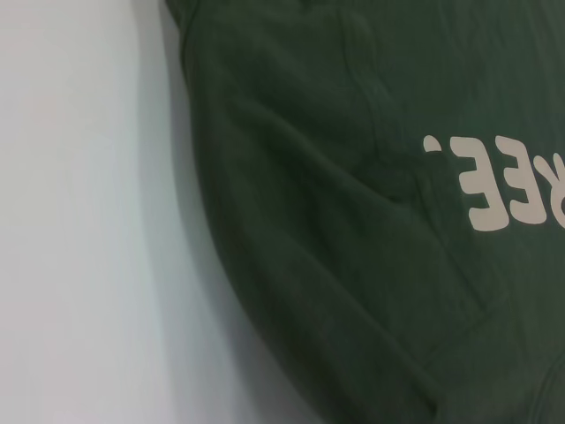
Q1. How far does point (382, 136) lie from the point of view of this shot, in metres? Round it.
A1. It's about 0.26 metres away.

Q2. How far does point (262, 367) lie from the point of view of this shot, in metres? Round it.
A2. It's about 0.20 metres away.

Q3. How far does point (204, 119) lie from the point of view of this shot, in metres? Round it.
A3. It's about 0.20 metres away.

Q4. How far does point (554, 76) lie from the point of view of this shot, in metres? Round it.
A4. It's about 0.38 metres away.

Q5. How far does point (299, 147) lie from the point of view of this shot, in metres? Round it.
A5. It's about 0.22 metres away.

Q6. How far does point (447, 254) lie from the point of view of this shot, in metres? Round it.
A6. It's about 0.26 metres away.

